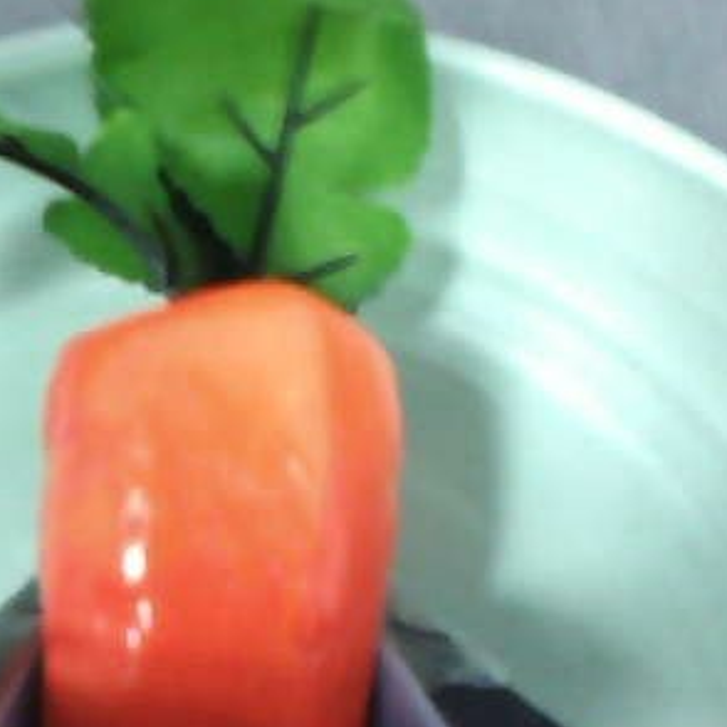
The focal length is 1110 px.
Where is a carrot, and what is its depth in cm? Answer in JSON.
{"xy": [223, 426], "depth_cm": 10.2}
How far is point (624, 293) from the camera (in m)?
0.14
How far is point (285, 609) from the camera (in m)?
0.10
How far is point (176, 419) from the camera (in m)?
0.10
